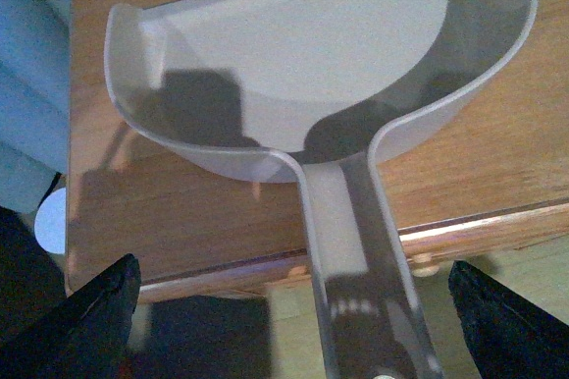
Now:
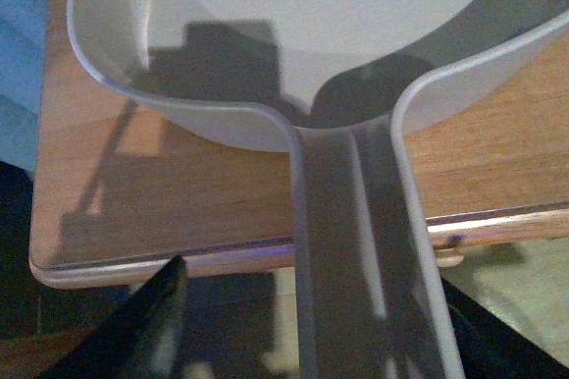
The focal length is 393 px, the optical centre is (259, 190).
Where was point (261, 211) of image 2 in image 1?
[267, 231]
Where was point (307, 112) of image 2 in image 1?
[300, 150]
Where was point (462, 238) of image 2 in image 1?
[429, 243]
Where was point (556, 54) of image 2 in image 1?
[487, 97]
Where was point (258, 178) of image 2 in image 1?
[263, 204]
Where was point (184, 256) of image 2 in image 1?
[205, 273]
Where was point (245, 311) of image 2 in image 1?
[241, 339]
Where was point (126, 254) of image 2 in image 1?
[154, 274]
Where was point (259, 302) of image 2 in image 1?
[254, 330]
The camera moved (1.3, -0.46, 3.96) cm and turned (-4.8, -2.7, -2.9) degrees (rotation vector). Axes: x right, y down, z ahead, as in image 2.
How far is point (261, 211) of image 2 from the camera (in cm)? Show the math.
Same point in image 1: (267, 231)
Lens distortion: small
With the camera's turn undone = (267, 231) rotated by (4.8, 2.7, 2.9) degrees = (284, 199)
Shift in x = 284 - 261 = 23 px
Pixels from centre = 284 - 259 = 25 px
Depth = (focal length × move right - pixels from centre × move ahead) / shift = (393 × 1.3 - 25 × 3.96) / 23 = (510.9 - 99) / 23 = 411.9 / 23 = 17.9 cm
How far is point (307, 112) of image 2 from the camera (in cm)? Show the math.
Same point in image 1: (300, 150)
Lens distortion: small
With the camera's turn undone = (300, 150) rotated by (4.8, 2.7, 2.9) degrees = (322, 119)
Shift in x = 322 - 307 = 15 px
Pixels from centre = 322 - 259 = 63 px
Depth = (focal length × move right - pixels from centre × move ahead) / shift = (393 × 1.3 - 63 × 3.96) / 15 = (510.9 - 249.48) / 15 = 261.42 / 15 = 17.4 cm
